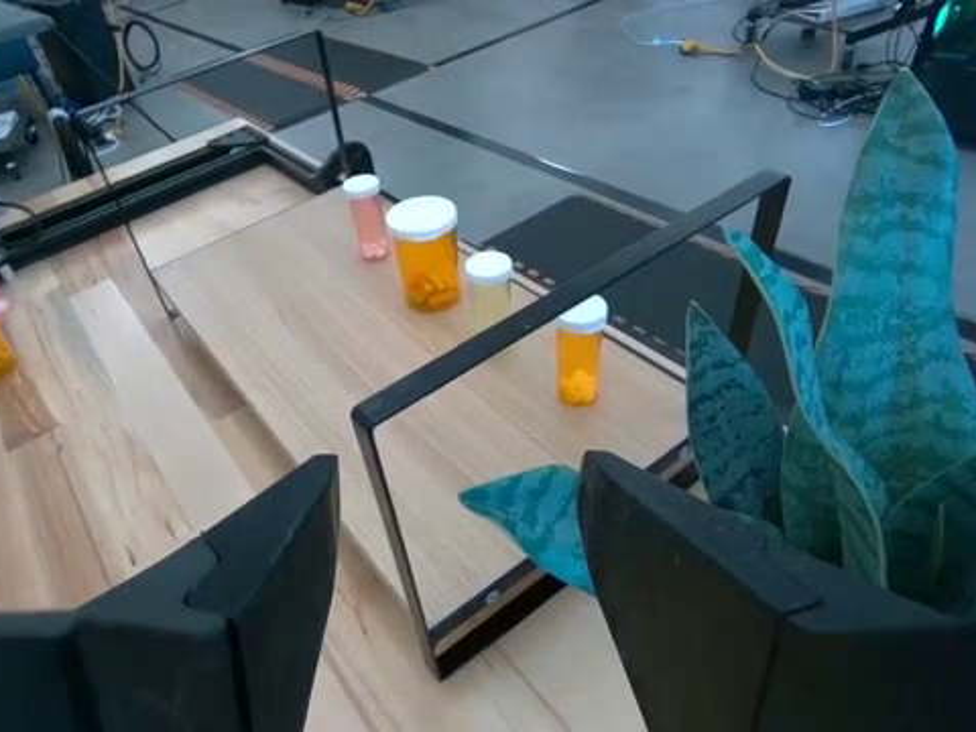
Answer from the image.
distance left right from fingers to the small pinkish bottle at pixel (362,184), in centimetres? 3.9 centimetres to the left
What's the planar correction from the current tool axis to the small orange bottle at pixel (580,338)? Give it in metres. 0.082 metres to the right; 0.050 metres down
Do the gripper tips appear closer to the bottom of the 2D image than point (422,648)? no
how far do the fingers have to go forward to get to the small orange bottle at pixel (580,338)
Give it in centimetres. 23.1 centimetres
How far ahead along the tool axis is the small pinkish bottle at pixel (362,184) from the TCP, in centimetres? 40.0 centimetres
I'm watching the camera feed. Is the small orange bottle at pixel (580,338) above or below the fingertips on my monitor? above
